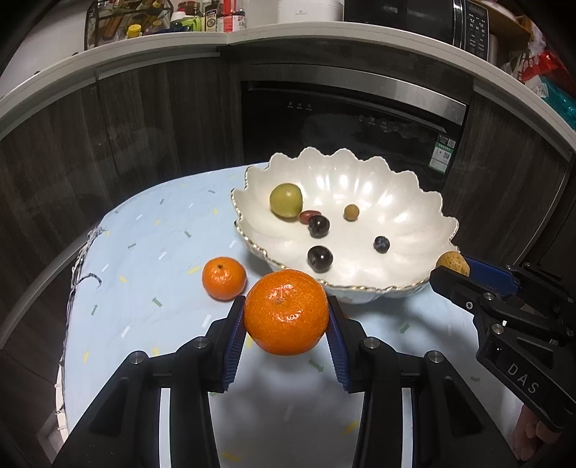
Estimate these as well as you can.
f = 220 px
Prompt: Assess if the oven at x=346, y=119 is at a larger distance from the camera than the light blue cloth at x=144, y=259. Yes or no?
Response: yes

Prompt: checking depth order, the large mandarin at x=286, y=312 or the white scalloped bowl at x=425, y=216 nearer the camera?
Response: large mandarin

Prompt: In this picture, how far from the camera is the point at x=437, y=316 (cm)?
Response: 20.0

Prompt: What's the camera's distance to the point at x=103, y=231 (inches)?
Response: 11.2

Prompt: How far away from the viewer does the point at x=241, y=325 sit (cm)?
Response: 10.0

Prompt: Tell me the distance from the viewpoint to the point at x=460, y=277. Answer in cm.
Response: 10.0

